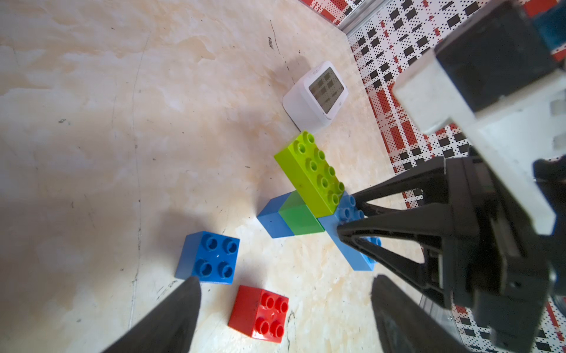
- Turned a quarter turn counterclockwise, would the white clock sit above the blue square brick at 209,254 in the picture?
= yes
- If this photo were converted to a disparity image with closer points shown lighter, which would be darker, the white clock or the blue square brick at 209,254?
= the white clock
- Reading the image line by line, starting at the top like a page of text, which of the blue square brick at 209,254 or the white clock comes later?
= the blue square brick
- Which direction, right or left, would the blue square brick at 209,254 need to go to end up on the other side of the white clock as seen by the camera?
= right
- Suppose you skip the white clock except when it is nearer the camera than the blue square brick at 209,254. Do you skip the white clock?
= yes
- Which would take fewer copies to span the length of a table: the blue square brick at 209,254 or the white clock?
= the white clock
